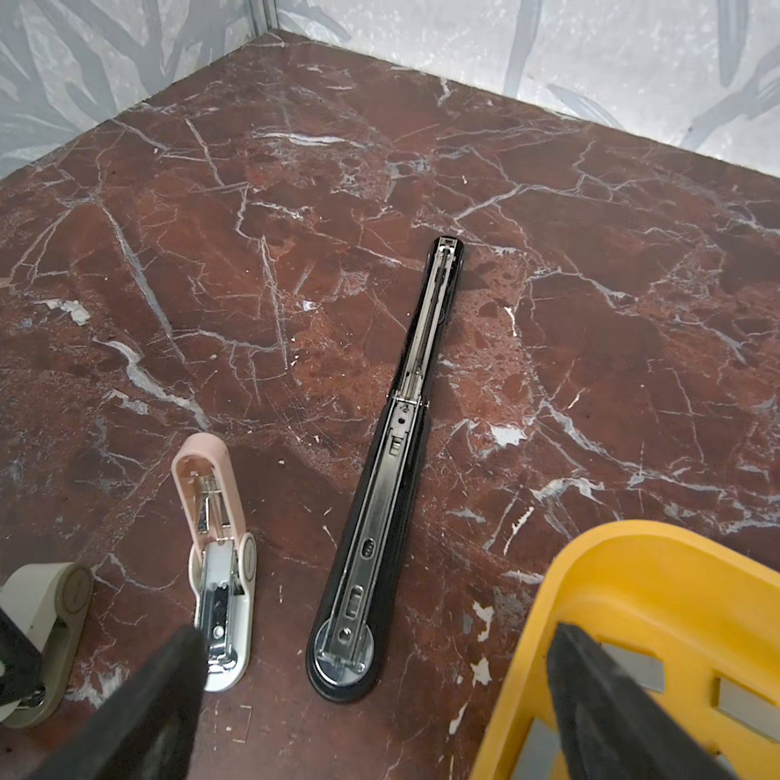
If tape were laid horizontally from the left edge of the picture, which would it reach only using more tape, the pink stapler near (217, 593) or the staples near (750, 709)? The staples.
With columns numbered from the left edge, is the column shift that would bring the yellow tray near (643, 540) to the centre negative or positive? Negative.
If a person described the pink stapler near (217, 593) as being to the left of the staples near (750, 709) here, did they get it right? Yes.
